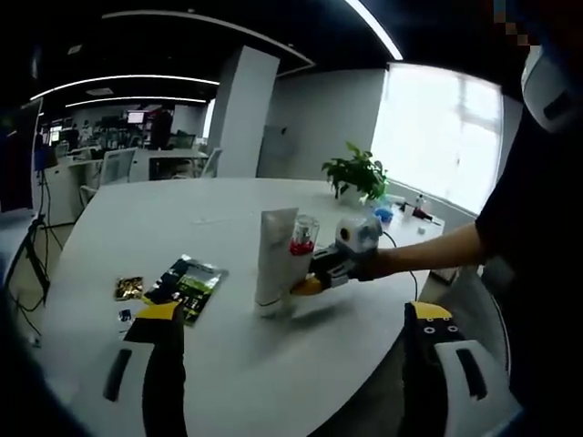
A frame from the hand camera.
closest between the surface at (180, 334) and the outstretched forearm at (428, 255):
surface at (180, 334)
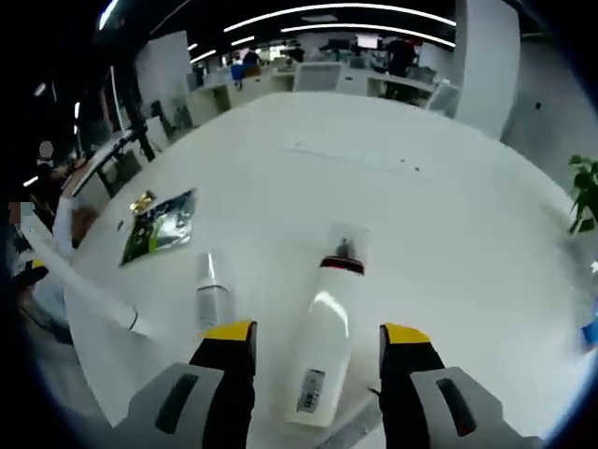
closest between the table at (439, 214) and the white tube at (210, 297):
white tube
